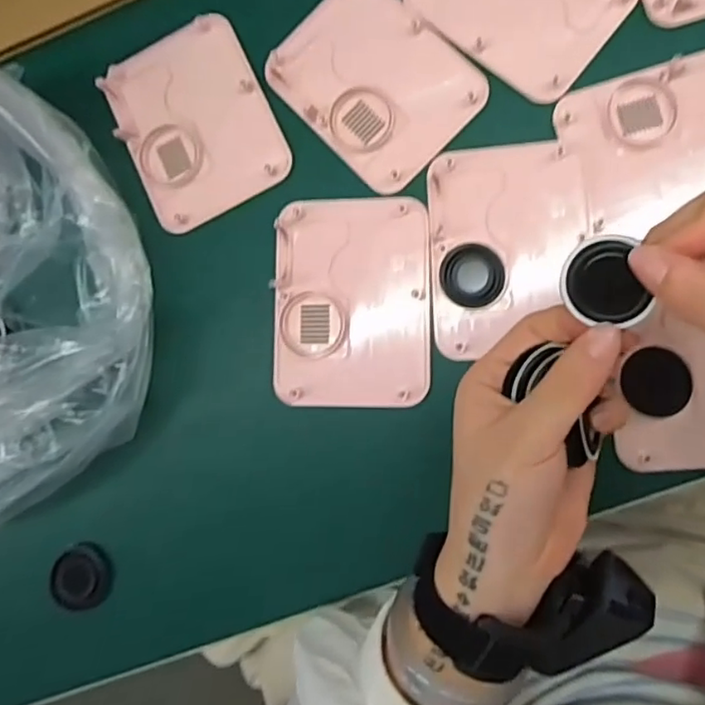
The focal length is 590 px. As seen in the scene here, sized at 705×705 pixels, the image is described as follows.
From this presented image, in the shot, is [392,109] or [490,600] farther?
[392,109]

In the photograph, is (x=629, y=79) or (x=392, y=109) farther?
(x=392, y=109)

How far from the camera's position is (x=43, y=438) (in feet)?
1.250

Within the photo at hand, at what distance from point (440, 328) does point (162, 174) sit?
0.210m

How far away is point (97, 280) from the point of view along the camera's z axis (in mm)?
392

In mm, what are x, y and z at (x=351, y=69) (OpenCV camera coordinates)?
(0, -183, 360)

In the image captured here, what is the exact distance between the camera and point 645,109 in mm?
310

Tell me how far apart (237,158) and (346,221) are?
0.277ft

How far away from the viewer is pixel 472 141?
346 millimetres

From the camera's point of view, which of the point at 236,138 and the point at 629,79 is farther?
the point at 236,138

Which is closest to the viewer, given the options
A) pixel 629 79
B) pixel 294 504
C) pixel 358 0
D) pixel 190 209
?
pixel 629 79

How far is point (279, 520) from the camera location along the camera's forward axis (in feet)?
2.393

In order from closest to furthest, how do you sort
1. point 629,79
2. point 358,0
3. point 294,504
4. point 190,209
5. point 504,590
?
point 504,590, point 629,79, point 358,0, point 190,209, point 294,504

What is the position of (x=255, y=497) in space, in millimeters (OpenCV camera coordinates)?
(-98, 150, 716)

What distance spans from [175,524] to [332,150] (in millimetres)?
442

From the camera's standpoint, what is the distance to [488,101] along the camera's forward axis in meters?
0.339

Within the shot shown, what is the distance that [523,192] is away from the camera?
1.096 ft

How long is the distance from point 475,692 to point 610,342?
0.572 feet

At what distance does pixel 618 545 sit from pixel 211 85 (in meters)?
0.439

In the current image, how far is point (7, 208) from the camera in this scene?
1.383 feet

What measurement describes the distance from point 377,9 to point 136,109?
0.175m

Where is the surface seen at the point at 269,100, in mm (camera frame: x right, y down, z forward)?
(-52, -166, 378)

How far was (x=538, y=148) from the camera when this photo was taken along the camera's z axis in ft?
1.078
